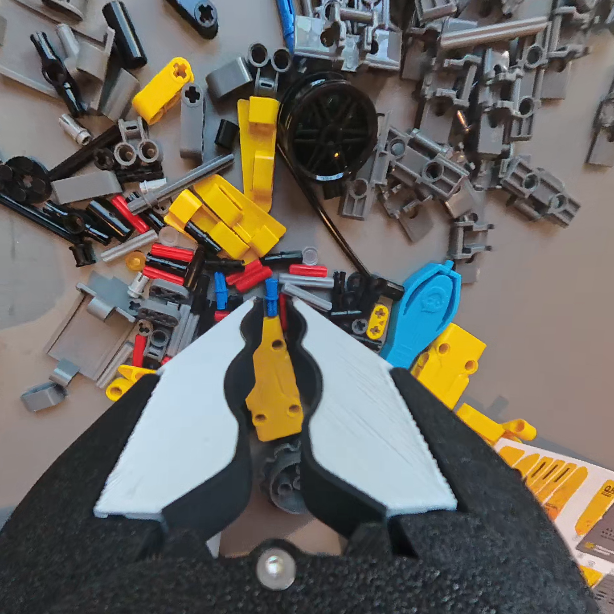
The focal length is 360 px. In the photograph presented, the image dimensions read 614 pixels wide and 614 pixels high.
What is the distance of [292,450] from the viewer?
0.16m

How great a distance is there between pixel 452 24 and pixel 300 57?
0.05 meters

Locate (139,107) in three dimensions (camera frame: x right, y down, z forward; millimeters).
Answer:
(-59, -68, 126)

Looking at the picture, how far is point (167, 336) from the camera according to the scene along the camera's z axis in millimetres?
143

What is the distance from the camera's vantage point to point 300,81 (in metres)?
0.12

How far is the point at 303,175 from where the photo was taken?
129mm

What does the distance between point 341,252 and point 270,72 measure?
0.228 ft

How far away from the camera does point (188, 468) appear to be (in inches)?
2.57

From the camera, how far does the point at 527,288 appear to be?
0.584 feet

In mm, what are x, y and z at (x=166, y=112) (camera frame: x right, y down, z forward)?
(-52, -70, 134)

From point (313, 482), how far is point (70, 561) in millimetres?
43

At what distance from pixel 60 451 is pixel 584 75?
273 mm

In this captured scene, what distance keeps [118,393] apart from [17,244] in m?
0.07

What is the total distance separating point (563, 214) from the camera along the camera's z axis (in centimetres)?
16.6

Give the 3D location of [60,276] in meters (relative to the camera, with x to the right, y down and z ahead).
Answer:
(-0.100, -0.011, 0.138)

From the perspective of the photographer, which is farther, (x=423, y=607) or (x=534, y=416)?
(x=534, y=416)

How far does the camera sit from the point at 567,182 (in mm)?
170

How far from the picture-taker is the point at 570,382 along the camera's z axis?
0.637 ft

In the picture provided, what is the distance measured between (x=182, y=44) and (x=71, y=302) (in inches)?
4.11
